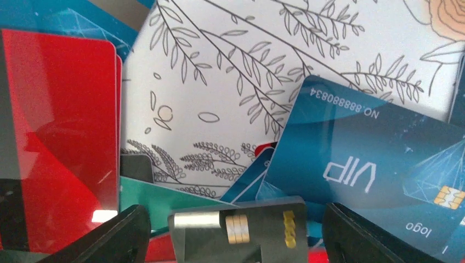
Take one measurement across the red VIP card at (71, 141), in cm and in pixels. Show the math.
Physical size ≈ 4.2 cm
Opposite edges: (5, 141), (116, 141)
Apparent size = 116 - 5 = 111 px
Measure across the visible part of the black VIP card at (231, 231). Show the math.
Physical size ≈ 5.4 cm
Opposite edges: (170, 231), (305, 231)
Apparent size = 305 - 170 = 135 px
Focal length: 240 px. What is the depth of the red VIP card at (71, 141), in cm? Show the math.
Depth = focal length * physical size / apparent size = 240 * 4.2 / 111 = 9.1 cm
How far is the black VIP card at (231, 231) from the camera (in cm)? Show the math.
Depth = focal length * physical size / apparent size = 240 * 5.4 / 135 = 9.6 cm
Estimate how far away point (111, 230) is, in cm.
7.1
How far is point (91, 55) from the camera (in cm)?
8.0
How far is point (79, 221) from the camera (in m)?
0.095
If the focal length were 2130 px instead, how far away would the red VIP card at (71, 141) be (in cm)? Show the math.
Depth = focal length * physical size / apparent size = 2130 * 4.2 / 111 = 80.6 cm
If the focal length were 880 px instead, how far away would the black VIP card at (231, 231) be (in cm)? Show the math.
Depth = focal length * physical size / apparent size = 880 * 5.4 / 135 = 35.2 cm
